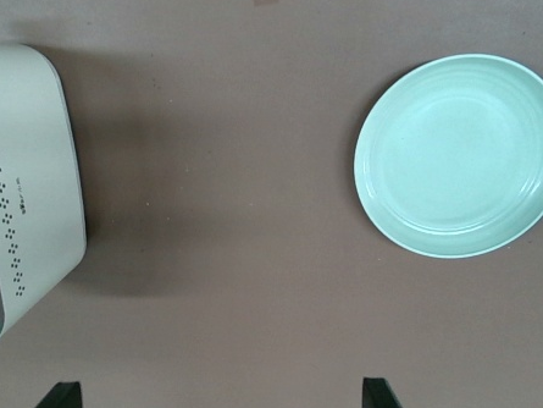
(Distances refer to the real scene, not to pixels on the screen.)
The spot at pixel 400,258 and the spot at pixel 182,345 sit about 11.0 in from each other.
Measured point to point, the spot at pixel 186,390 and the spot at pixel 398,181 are 14.5 in apart.
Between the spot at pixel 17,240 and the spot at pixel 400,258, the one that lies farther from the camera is the spot at pixel 400,258.
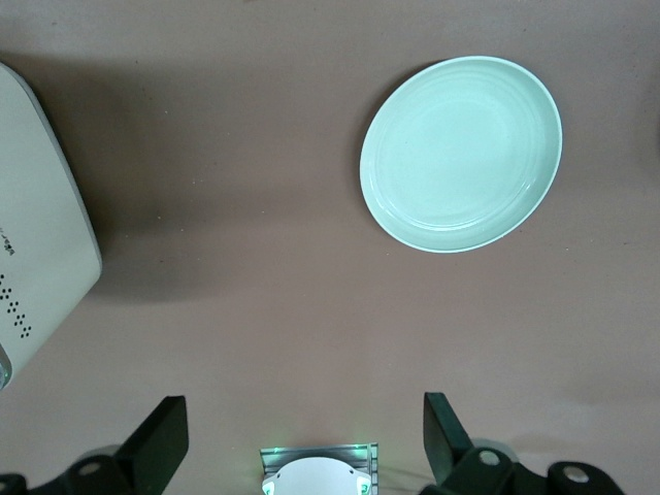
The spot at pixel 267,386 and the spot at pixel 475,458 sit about 20.3 in from each other.
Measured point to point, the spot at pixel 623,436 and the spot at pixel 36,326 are 33.3 in apart.
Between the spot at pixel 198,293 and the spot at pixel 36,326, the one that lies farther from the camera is the spot at pixel 198,293.
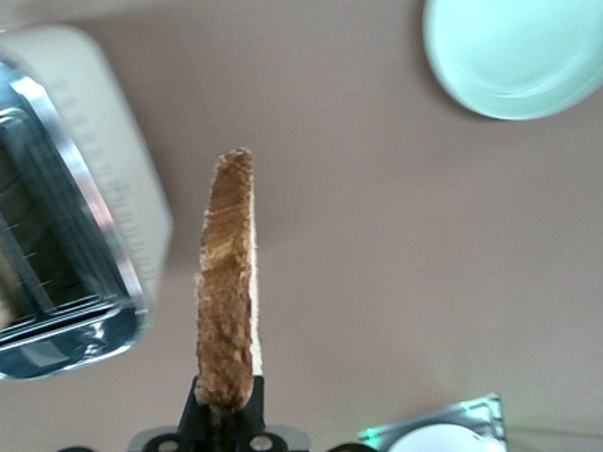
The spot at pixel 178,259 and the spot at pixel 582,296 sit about 19.4 in from each other.
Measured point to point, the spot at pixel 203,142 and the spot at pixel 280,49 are 4.6 in apart.
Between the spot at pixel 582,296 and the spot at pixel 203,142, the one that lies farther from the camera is the spot at pixel 582,296.
